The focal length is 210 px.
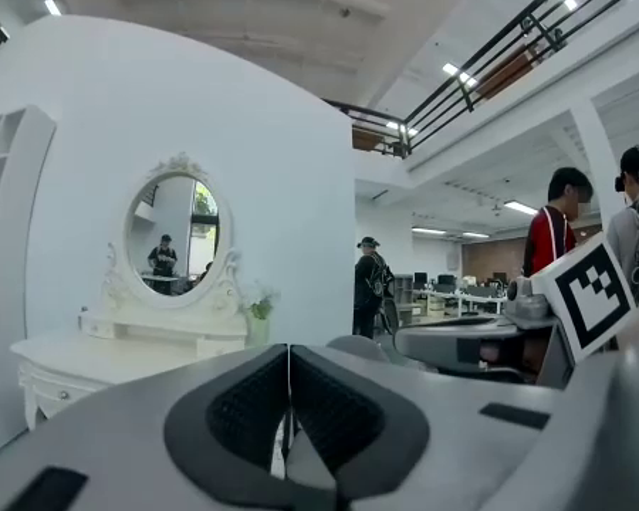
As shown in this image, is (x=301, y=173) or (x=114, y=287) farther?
(x=301, y=173)

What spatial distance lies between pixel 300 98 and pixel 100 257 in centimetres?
140.0

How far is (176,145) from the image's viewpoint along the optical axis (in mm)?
834

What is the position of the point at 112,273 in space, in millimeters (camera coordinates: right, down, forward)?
(-901, 96, 693)

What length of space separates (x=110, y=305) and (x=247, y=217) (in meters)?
0.765

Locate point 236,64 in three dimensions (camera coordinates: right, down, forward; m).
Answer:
(-0.489, -1.202, 0.983)

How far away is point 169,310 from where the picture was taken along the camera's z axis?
31.02 inches

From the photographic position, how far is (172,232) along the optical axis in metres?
0.844

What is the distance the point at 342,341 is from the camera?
984 millimetres

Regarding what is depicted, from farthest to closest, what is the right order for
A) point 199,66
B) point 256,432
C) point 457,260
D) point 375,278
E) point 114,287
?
point 457,260, point 375,278, point 199,66, point 114,287, point 256,432

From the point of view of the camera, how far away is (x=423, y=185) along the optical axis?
11.193 feet

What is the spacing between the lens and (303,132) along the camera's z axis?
3.627 ft

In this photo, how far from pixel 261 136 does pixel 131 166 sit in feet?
2.258

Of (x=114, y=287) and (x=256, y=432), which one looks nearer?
(x=256, y=432)

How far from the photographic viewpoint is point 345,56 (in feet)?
10.541

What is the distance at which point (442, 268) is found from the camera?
235.98 inches

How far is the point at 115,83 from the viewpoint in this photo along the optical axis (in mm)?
682

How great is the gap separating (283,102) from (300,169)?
0.458 m

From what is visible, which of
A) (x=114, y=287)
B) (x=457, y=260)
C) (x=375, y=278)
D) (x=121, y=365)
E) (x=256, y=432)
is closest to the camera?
(x=256, y=432)

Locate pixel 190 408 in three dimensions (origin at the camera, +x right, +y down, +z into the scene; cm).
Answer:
(-3.7, 4.7, 5.0)

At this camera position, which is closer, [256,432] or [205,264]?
[256,432]

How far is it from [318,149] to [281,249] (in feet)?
2.009

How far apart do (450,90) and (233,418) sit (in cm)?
431.0
